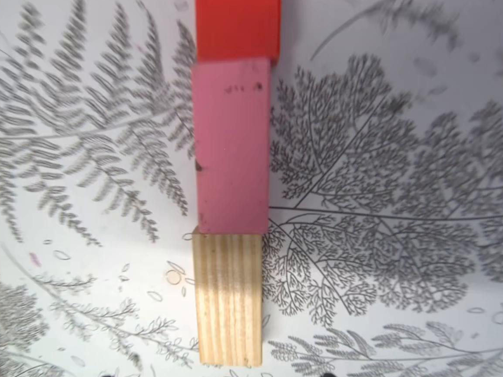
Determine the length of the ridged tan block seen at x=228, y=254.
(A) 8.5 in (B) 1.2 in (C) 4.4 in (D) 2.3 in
D
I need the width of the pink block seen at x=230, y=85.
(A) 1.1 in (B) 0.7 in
A
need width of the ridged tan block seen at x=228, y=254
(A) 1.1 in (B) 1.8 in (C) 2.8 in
A
